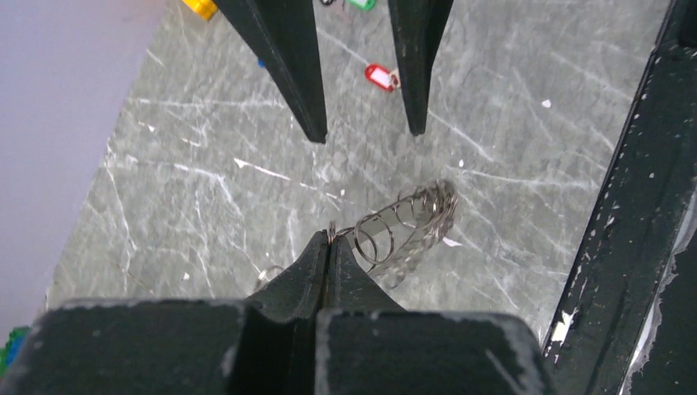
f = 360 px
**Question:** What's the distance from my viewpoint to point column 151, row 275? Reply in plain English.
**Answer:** Approximately 20.6 inches.

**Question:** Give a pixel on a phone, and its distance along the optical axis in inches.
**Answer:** The camera can't see the phone from here.

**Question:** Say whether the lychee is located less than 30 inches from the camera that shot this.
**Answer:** This image doesn't seem to have a lychee in it.

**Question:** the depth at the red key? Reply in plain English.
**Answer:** Maybe 17.5 inches.

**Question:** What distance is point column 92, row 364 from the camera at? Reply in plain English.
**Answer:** It's about 1.2 inches away.

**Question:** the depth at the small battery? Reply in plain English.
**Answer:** This photo doesn't show any small battery.

